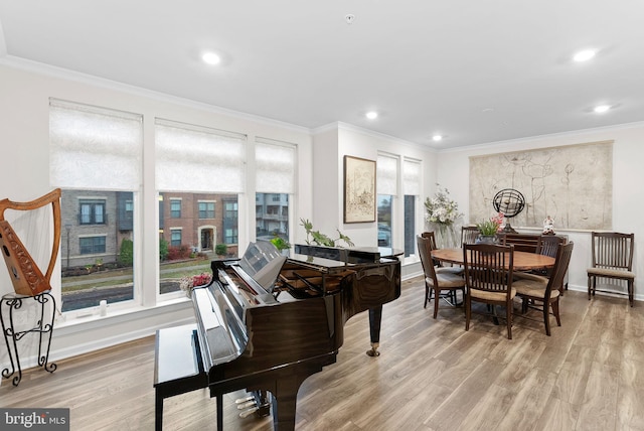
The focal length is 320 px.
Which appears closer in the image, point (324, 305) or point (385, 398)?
point (324, 305)

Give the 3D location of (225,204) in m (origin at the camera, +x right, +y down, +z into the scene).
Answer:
(-1.27, -0.14, 4.19)

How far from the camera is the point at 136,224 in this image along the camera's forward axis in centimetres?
346

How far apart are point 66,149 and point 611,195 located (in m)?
7.18

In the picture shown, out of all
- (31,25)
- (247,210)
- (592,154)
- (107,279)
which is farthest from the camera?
(592,154)

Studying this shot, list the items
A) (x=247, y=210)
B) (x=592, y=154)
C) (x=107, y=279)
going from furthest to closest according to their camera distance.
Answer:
(x=592, y=154) → (x=247, y=210) → (x=107, y=279)

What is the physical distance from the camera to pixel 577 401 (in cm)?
228

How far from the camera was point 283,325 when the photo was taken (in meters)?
1.62

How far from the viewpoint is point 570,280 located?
5363 mm

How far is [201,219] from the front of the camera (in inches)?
157

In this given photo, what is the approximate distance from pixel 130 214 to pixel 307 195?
244 cm

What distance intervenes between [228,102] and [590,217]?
578cm

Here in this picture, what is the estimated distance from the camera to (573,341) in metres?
3.28

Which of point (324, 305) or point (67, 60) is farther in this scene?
point (67, 60)

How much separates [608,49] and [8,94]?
16.2ft

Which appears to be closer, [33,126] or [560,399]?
[560,399]

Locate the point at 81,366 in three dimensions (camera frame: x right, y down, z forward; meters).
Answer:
(-2.14, 1.34, 2.81)

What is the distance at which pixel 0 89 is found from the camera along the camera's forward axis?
8.64 ft

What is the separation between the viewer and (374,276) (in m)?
2.45

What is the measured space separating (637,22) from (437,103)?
183 centimetres

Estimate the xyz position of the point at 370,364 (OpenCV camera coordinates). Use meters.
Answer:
(0.44, 1.33, 2.84)

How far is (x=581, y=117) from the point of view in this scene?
173 inches

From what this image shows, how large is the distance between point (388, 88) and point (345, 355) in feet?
9.02
